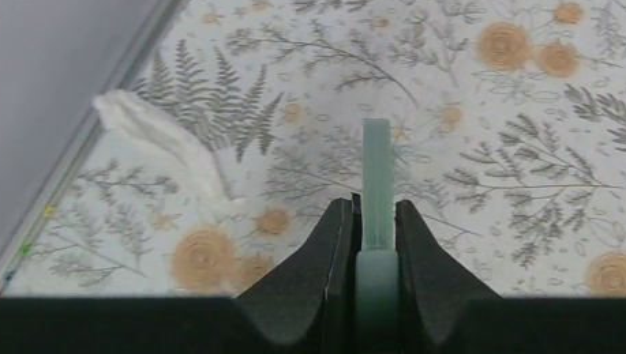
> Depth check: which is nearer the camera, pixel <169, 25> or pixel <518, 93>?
pixel <518, 93>
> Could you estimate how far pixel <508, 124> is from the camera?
40.1 centimeters
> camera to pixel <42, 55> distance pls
44.8 centimeters
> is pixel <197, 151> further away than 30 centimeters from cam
yes
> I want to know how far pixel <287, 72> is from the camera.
44.5 centimeters
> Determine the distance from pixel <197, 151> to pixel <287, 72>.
8.8 centimeters
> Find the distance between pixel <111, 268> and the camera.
43.7 centimeters
